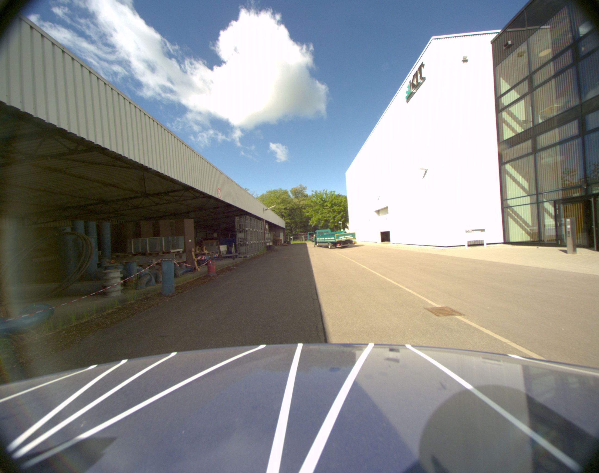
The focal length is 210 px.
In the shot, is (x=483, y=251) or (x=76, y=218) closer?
(x=483, y=251)

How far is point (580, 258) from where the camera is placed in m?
8.54

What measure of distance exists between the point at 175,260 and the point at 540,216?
22.5 metres

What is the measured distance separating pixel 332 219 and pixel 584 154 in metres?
50.1

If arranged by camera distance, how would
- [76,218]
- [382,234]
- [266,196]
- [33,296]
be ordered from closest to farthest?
[33,296], [76,218], [382,234], [266,196]

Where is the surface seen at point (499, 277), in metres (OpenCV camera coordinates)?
(6.31, 1.23, 6.69)

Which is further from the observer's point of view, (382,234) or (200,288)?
(382,234)

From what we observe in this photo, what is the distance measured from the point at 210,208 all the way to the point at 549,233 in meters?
26.9

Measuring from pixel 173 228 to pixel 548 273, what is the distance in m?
15.2

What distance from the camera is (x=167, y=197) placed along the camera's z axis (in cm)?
1520

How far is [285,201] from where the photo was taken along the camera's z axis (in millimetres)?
67050

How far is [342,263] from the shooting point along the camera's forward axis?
42.3 ft

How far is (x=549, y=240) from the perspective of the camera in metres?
14.2

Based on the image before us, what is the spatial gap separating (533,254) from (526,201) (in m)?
6.39

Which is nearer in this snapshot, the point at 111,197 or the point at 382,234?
the point at 111,197

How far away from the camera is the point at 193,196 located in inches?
642

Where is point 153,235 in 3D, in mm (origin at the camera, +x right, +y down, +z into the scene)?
(-7598, -179, 10882)

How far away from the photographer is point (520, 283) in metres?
5.85

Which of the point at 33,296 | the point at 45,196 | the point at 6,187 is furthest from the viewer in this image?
the point at 45,196

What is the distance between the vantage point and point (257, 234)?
20.4 metres

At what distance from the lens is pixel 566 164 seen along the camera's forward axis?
34.9 feet

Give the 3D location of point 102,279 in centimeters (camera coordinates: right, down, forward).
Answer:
(-658, 133, 697)

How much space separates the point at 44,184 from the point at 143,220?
480 inches
